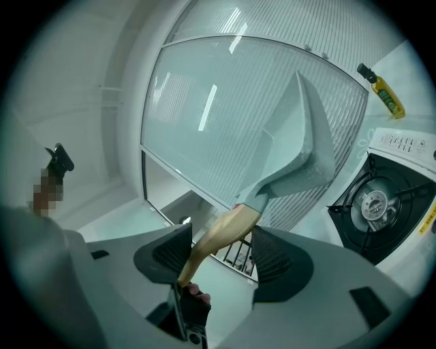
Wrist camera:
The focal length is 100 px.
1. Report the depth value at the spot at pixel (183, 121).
25.5 inches.
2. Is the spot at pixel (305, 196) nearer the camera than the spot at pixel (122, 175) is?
Yes.
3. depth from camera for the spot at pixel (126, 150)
47.0 inches.
